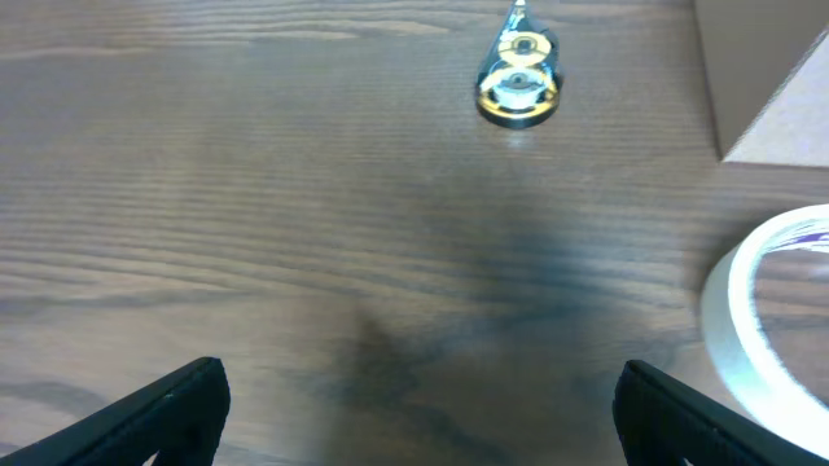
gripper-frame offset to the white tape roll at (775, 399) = right 11 cm; down 3 cm; forward 3 cm
